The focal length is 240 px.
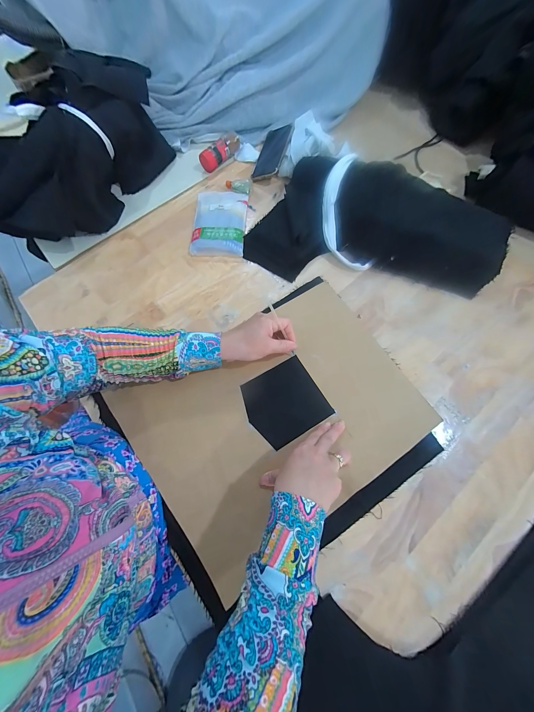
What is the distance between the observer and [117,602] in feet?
0.677

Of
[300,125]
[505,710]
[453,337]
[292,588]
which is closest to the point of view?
[292,588]

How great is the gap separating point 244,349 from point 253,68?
69.8 cm

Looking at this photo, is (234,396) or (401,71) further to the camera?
(401,71)

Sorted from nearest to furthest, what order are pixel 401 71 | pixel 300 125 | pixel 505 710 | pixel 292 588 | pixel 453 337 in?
1. pixel 292 588
2. pixel 505 710
3. pixel 453 337
4. pixel 300 125
5. pixel 401 71

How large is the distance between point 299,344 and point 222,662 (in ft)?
1.184

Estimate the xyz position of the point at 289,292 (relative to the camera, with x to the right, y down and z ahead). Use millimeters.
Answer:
(43, -123, 473)

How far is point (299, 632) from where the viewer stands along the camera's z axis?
200mm

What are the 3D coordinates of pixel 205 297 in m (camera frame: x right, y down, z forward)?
(-0.122, -0.117, 0.482)

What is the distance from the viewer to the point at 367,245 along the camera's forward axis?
477 millimetres

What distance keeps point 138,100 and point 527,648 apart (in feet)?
3.592

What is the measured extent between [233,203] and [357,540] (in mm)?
660

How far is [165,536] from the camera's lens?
0.335 metres

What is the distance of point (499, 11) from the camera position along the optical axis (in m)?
0.509

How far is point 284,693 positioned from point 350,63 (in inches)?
41.12

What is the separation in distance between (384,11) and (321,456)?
93.4 centimetres

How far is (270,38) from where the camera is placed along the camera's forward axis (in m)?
0.548

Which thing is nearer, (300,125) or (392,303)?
(392,303)

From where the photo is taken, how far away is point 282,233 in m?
0.489

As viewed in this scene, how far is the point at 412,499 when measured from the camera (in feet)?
1.155

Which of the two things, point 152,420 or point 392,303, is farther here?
point 392,303

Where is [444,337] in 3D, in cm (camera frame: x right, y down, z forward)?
(31.6, -3.3, 43.3)

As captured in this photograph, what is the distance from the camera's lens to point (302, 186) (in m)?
0.503
